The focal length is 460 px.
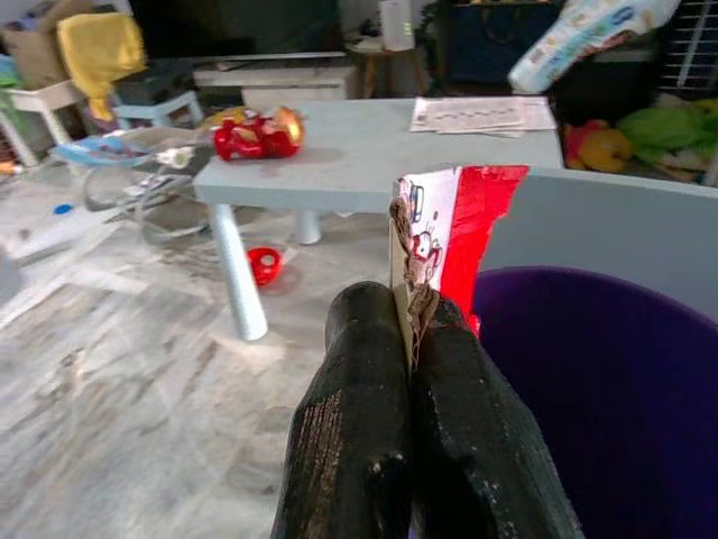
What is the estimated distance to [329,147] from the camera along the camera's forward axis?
101.8 centimetres

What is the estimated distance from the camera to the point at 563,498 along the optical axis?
0.188 feet

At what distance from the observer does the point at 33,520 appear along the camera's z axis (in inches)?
35.37

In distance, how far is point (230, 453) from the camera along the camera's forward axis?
973 millimetres

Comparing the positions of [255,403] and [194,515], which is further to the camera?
[255,403]

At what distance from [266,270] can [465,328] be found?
1317 mm

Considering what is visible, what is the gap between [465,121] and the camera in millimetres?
1061

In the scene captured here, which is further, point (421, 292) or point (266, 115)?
point (266, 115)

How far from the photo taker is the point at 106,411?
42.44 inches

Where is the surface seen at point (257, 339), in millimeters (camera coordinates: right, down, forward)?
(-278, 186, 1208)

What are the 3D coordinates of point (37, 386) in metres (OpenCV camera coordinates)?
(-0.823, 0.296, 1.149)

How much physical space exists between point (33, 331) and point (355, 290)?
155.6 centimetres

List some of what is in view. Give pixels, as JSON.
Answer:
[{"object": "wrapper", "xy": [450, 231]}]

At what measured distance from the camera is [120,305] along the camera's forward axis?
136.2 cm

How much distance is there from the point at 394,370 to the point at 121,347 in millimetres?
1352

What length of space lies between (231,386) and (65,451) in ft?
1.222

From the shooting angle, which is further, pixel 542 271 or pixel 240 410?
pixel 240 410

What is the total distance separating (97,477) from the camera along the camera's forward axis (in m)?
0.953
